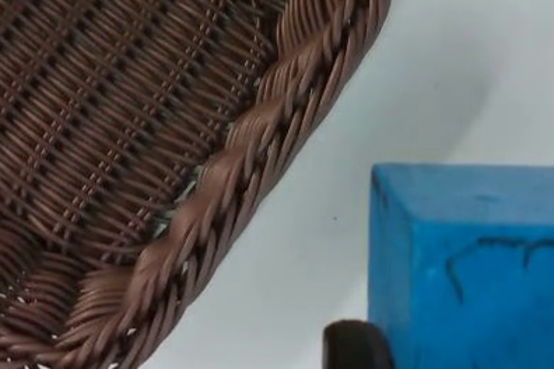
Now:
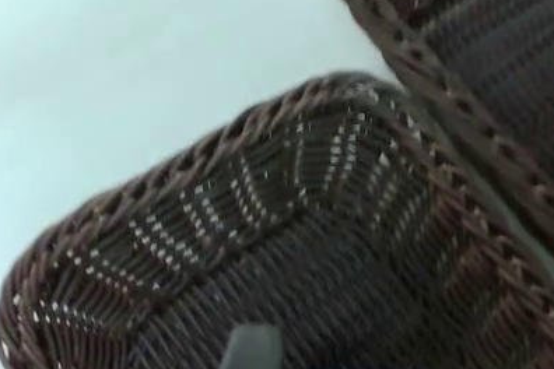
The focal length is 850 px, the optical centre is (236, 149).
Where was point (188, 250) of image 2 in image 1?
out of view
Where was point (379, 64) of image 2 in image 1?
out of view
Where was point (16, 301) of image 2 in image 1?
out of view
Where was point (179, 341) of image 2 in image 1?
out of view
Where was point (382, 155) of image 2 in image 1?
out of view
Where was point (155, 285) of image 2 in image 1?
out of view
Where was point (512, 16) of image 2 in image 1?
out of view
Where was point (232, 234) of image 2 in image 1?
out of view
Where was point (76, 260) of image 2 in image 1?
out of view
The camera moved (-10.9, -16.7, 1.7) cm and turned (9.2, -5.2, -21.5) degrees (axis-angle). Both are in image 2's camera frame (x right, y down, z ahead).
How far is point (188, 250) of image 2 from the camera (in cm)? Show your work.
Match in image 1: out of view, so can't triangulate
Depth by eye ≈ 37.5 cm
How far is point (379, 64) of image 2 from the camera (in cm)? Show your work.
Match in image 1: out of view, so can't triangulate
Depth by eye ≈ 43.5 cm
